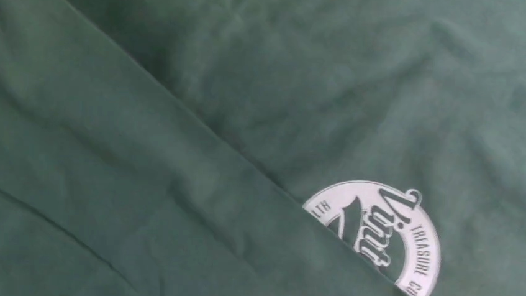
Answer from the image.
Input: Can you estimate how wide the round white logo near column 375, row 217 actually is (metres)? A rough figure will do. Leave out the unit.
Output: 0.05
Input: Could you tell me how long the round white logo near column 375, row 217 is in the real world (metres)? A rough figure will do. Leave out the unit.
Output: 0.07
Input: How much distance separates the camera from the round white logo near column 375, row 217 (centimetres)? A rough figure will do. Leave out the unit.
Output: 31
